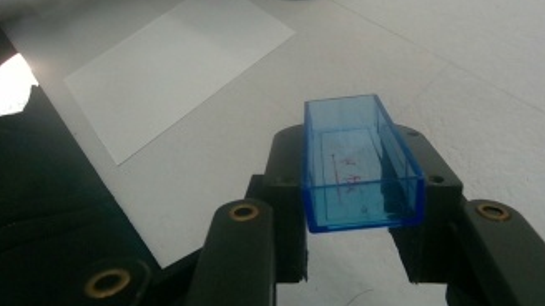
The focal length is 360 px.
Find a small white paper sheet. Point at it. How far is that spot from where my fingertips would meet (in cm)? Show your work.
Where the fingertips would meet: at (341, 161), depth ≈ 11.2 cm
Small white paper sheet: at (147, 82), depth ≈ 25.7 cm
Forward = object depth - fingertip depth = 25.7 - 11.2 = 14.5 cm
Right of the fingertips ≈ -12.7 cm
Down from the fingertips ≈ -4.6 cm
Distance = √(forward² + right² + down²) = √(14.5² + (-12.7)² + (-4.6)²) = 19.8 cm
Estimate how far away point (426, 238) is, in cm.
7.7
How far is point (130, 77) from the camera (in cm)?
26.3
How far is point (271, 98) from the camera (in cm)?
23.1
